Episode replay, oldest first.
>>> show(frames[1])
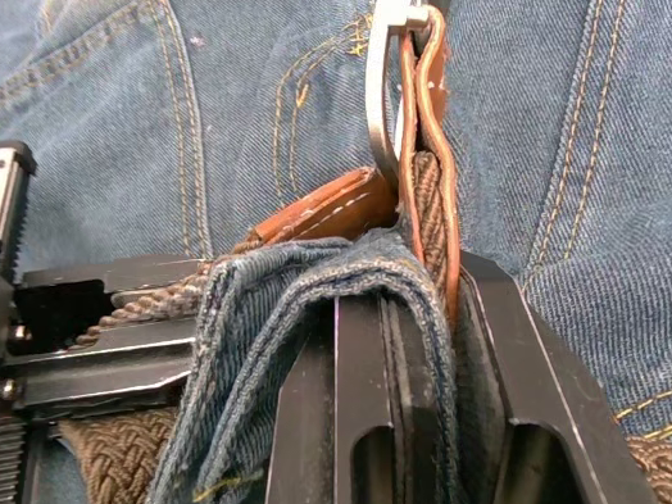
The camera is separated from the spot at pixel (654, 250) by 97 mm.
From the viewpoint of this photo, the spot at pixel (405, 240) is 79 mm away.
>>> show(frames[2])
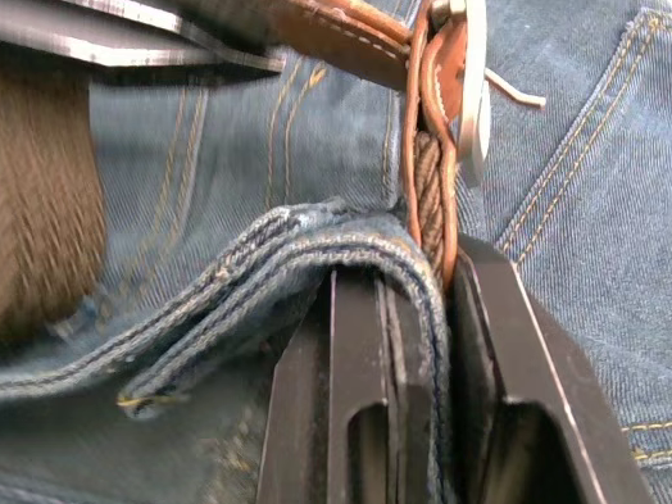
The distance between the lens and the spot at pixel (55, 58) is 91 mm.
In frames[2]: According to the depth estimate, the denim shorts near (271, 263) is 74 mm from the camera.
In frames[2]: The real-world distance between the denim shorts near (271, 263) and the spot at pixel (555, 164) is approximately 110 mm.
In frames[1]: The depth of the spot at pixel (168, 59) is 216 mm.
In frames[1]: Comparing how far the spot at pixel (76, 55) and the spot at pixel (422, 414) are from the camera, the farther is the spot at pixel (76, 55).
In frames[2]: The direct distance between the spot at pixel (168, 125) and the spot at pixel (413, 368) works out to 154 mm.
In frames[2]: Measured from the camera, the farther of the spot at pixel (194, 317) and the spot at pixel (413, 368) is the spot at pixel (194, 317).
